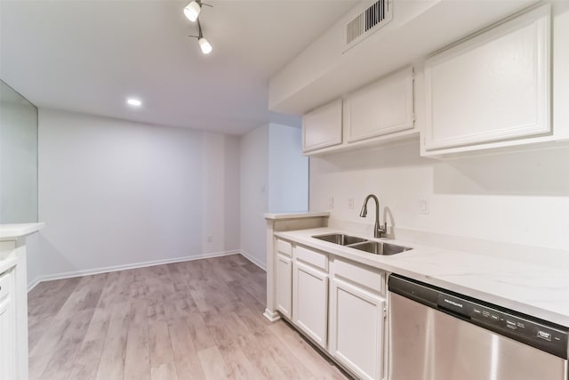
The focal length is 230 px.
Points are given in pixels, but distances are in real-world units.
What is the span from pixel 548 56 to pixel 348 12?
42.8 inches

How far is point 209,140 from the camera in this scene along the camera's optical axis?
15.1 feet

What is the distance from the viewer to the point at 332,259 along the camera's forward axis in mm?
1738

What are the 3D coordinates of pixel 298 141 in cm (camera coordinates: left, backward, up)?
(-25, -430, 90)

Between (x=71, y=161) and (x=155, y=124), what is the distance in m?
1.31

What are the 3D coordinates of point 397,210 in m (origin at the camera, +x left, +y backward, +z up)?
(-0.95, -1.96, -0.17)

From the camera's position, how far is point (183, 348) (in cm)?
196

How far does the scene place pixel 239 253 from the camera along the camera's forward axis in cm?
487

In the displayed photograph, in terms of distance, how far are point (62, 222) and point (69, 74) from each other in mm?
2266

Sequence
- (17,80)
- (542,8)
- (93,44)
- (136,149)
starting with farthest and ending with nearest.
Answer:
(136,149)
(17,80)
(93,44)
(542,8)

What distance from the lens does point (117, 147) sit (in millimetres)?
3814

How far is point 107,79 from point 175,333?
2644 mm

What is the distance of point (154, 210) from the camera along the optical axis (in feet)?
13.5

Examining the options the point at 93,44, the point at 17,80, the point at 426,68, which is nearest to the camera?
the point at 426,68

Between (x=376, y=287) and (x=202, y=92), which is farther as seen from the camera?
(x=202, y=92)

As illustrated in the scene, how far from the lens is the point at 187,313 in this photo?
8.25ft

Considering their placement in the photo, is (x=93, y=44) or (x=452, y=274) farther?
(x=93, y=44)

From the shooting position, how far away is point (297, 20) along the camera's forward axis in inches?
64.7

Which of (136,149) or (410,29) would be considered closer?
(410,29)

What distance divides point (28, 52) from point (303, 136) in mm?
2523

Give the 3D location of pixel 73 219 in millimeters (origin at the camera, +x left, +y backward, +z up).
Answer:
(3176, -3529, -441)

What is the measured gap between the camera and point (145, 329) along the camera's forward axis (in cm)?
222

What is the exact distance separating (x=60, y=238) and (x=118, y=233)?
2.31 ft
